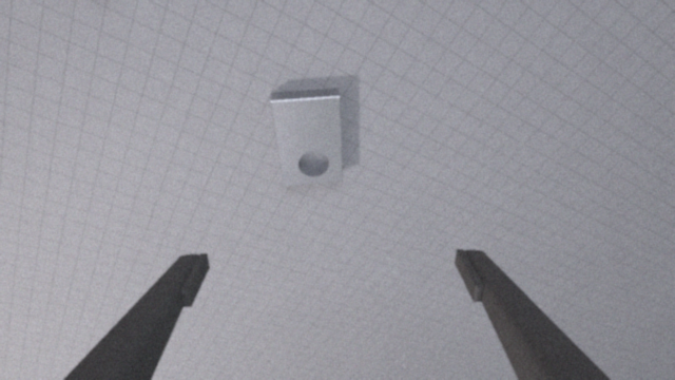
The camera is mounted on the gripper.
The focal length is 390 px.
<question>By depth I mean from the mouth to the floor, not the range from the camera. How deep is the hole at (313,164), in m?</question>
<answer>Approximately 0.010 m.</answer>
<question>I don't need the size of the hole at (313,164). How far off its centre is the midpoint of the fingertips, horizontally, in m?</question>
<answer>Approximately 0.049 m.</answer>
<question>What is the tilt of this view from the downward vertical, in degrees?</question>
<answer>Approximately 38 deg.</answer>
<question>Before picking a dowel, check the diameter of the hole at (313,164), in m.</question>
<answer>Approximately 0.020 m.</answer>
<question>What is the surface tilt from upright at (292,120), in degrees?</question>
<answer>Approximately 90 deg.</answer>
